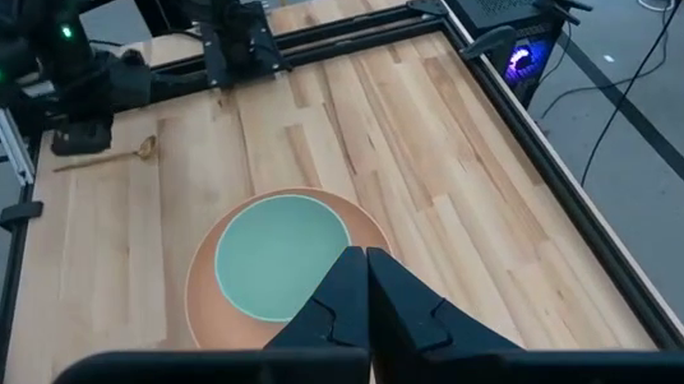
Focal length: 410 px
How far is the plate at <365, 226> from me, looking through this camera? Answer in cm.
52.9 centimeters

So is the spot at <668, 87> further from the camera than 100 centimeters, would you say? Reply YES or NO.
YES

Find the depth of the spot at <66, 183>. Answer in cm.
62.3 centimeters

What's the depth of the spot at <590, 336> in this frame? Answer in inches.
18.1 inches

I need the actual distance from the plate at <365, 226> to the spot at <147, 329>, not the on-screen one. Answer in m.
0.297 meters

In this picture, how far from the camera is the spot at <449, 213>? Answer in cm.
55.4 centimeters

